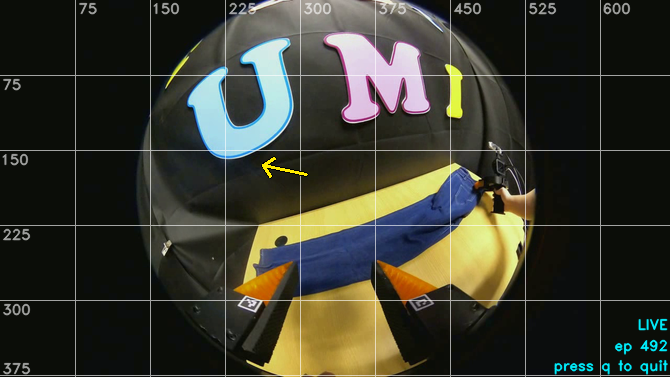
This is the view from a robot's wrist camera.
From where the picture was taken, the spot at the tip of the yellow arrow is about 42.2 cm away.
